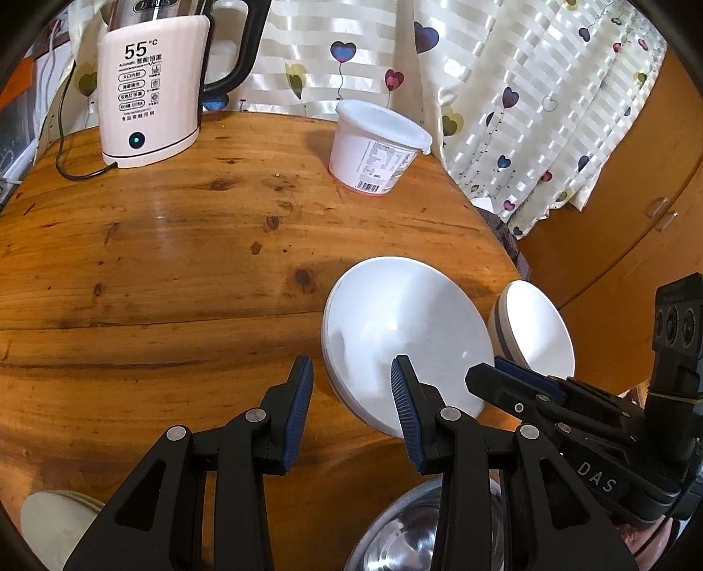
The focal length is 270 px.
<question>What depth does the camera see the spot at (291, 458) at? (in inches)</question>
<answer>Roughly 3 in.</answer>
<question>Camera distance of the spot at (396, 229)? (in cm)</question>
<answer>That's 29 cm.</answer>
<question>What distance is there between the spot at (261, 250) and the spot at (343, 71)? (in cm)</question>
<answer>The distance is about 42 cm.</answer>
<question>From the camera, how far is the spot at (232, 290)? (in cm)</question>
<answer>Close to 19 cm.</answer>
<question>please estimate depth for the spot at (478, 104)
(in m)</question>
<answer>0.43 m from the camera.</answer>
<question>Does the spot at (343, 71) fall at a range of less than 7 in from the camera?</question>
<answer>No</answer>
